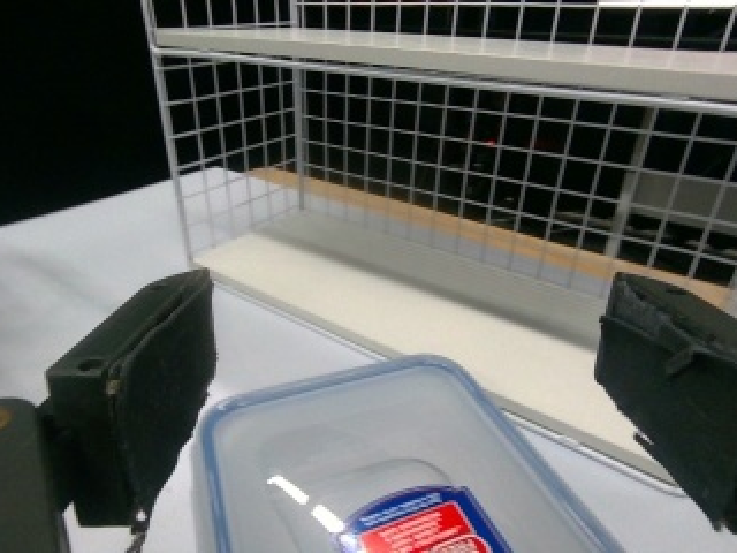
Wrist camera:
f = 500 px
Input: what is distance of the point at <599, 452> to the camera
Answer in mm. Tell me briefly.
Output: Roughly 278 mm from the viewpoint.
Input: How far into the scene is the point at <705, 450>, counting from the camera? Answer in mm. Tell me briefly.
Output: The camera is 71 mm from the point at <705, 450>.
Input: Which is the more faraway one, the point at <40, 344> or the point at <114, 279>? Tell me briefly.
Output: It's the point at <114, 279>.
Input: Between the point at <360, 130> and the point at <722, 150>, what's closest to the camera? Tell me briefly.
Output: It looks like the point at <722, 150> is nearer.
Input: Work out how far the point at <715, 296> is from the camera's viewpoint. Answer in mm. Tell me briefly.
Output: Estimated at 434 mm.
